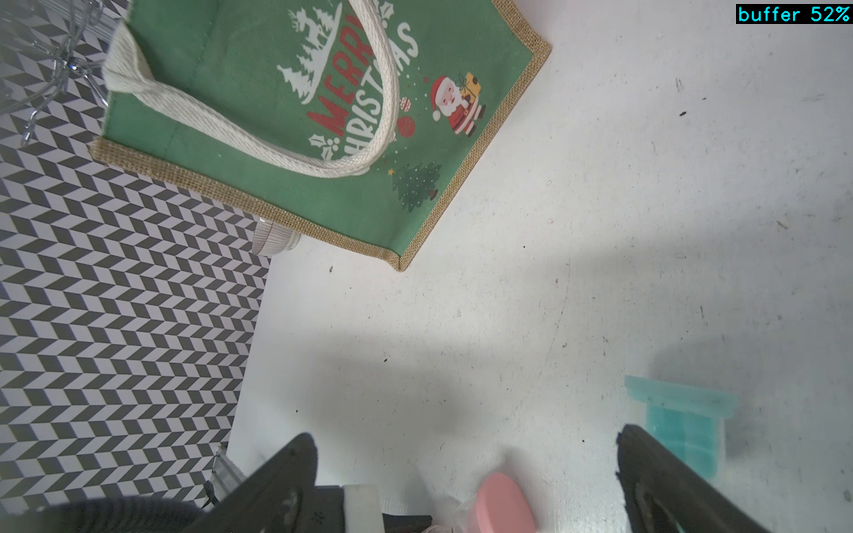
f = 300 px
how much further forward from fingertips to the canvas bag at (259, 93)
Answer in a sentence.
I'd say 16.1 cm.
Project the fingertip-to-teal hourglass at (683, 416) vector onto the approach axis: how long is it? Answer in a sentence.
The teal hourglass at (683, 416) is 3.6 cm ahead.
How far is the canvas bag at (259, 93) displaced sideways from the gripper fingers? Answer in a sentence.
I'd say 12.6 cm to the left.
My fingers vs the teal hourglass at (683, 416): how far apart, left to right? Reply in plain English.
10.7 cm to the right to line up with the teal hourglass at (683, 416).
